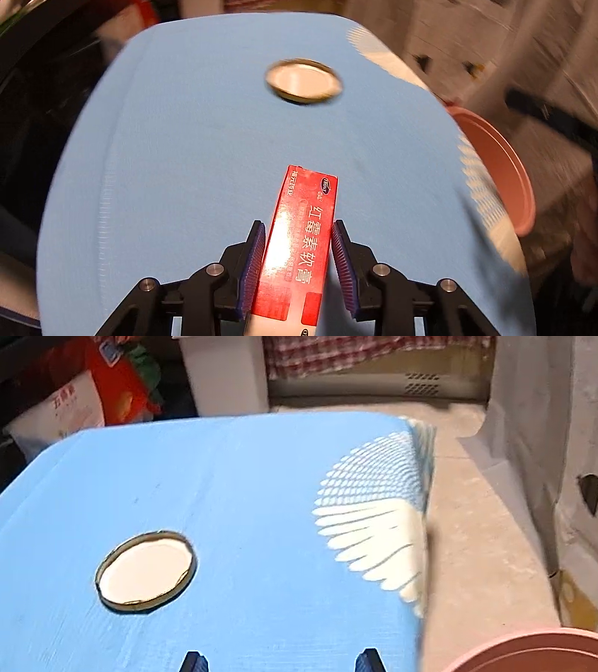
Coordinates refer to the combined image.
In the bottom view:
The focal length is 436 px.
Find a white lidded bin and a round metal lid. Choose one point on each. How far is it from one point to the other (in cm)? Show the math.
White lidded bin: pixel (222, 356), depth ≈ 94.0 cm
Round metal lid: pixel (145, 572), depth ≈ 31.1 cm
Offset across the image ≈ 48.6 cm
Depth offset = 94.0 - 31.1 = 62.9 cm
Straight-line distance = √(offset across the image² + depth offset²) = √(48.6² + 62.9²) = 79.5 cm
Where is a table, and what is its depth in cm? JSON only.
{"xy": [265, 491], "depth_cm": 37.3}
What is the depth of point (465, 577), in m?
0.69
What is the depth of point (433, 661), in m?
0.58
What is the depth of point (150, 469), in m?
0.43
